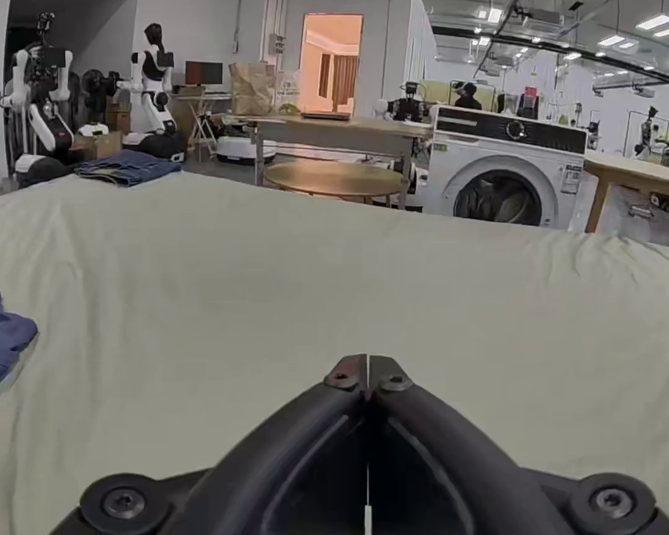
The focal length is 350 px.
1. Range to the point at (159, 110) in meters?
3.20 metres
2. Compute the depth of the point at (657, 115) in camera coordinates. Answer in meters.
4.12 metres
3. How far away from the viewer does the point at (251, 15) sit in meters?
4.85 metres
